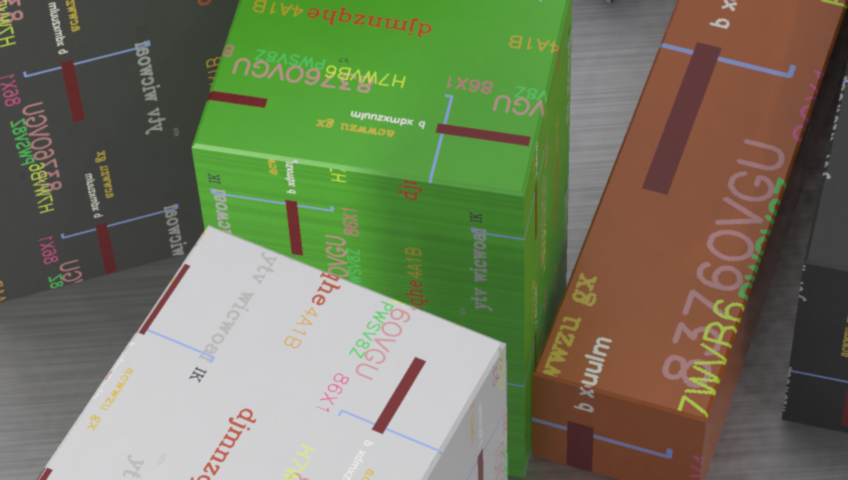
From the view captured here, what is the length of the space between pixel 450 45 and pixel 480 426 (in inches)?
5.00

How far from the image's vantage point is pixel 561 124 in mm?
670

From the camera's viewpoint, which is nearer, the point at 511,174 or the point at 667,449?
the point at 511,174

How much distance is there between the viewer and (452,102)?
2.060ft

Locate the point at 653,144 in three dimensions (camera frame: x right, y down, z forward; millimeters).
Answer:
(61, -25, 724)

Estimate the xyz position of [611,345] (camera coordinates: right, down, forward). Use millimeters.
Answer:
(47, 26, 687)

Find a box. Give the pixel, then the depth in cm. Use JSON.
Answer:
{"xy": [405, 158], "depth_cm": 61.9}

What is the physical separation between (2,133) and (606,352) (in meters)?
0.162

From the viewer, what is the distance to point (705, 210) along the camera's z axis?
0.711m

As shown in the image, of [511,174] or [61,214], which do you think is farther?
[61,214]

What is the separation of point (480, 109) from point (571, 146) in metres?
0.152

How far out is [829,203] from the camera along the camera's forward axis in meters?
0.671

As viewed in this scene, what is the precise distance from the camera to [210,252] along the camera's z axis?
1.806ft

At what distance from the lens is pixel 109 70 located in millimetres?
687

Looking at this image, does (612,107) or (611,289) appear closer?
(611,289)

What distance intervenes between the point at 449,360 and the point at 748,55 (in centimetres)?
23.5

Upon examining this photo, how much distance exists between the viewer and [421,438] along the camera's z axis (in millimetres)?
523

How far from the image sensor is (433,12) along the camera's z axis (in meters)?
0.644
